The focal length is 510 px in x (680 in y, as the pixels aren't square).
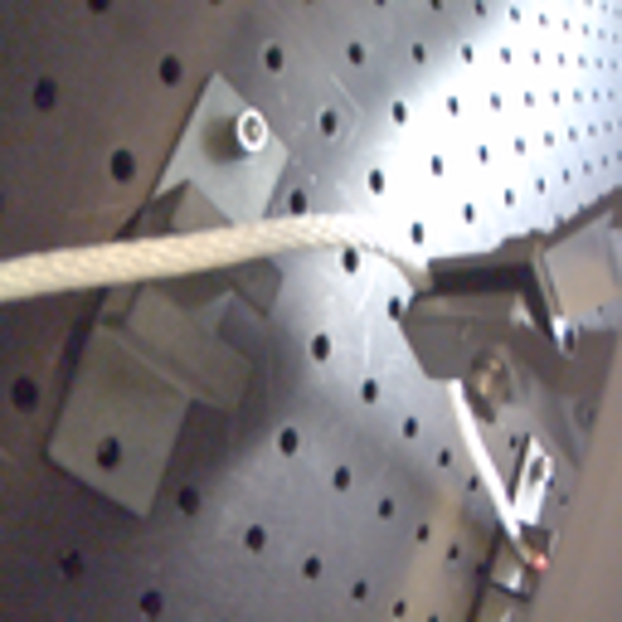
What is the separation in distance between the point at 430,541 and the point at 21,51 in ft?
0.619

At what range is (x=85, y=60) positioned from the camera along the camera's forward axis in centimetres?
11.2

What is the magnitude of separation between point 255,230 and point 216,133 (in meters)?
0.038

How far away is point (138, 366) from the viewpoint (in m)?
0.119

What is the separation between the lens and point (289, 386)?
152 millimetres

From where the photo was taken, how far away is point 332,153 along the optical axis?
0.160 meters

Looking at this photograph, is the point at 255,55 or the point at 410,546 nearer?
the point at 255,55

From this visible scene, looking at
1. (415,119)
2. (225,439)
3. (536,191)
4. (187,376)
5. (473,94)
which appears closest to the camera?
(187,376)

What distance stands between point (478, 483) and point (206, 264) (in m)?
0.161

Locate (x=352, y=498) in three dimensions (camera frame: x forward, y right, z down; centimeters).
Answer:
(16.9, 1.2, 4.7)

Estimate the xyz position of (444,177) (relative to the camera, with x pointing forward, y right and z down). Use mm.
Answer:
(195, 51, -41)

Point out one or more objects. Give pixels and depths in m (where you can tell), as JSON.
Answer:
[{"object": "clip", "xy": [153, 342], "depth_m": 0.097}, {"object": "cable", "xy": [172, 259]}]

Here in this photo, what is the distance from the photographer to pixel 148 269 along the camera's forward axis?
0.096 meters

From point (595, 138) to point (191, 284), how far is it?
11.19 inches

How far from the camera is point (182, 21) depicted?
128 millimetres

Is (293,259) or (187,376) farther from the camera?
(293,259)

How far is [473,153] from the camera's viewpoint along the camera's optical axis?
208 mm

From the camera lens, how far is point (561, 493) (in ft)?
0.888
